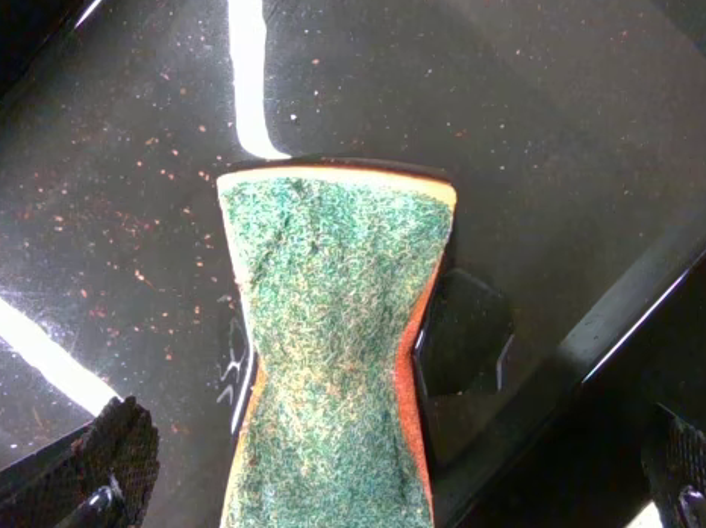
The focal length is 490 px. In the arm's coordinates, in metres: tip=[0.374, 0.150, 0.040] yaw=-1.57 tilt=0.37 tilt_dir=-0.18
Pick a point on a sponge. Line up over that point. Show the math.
Sponge: at (309, 457)
Going straight down, the gripper lands at: (388, 380)
Error right in the image ≈ -0.019 m
Error up in the image ≈ -0.018 m
Image right, in the arm's axes = (cos(yaw), sin(yaw)) = (cos(-1.57), sin(-1.57)) = (0.001, -1.000)
Image up, in the arm's axes = (-sin(yaw), cos(yaw)) = (1.000, 0.001)
Move = error right × image right + error up × image up = -0.019 × (0.001, -1.000) + (-0.018) × (1.000, 0.001) = (-0.018, 0.019) m
New position = tip + move = (0.374, 0.150) + (-0.018, 0.019) = (0.356, 0.169) m
Length of the move = √((-0.018)² + 0.019²) = 0.026 m
Already lined up (within 0.02 m)? 0.026 ≥ 0.02, so no
